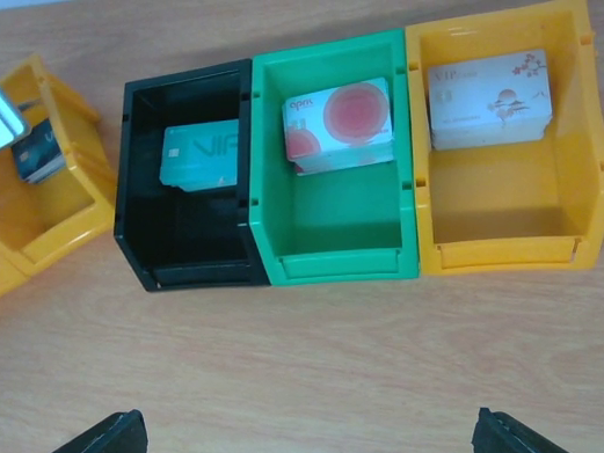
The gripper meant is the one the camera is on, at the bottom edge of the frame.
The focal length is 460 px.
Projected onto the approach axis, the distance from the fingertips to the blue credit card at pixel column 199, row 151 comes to 354 millimeters.
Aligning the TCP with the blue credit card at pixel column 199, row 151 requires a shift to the left.
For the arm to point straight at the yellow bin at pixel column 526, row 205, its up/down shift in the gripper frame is 36 millimeters down.
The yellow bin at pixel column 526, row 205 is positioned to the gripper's right.
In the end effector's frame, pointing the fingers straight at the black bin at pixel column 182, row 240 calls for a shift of 124 millimeters to the left and 91 millimeters down.
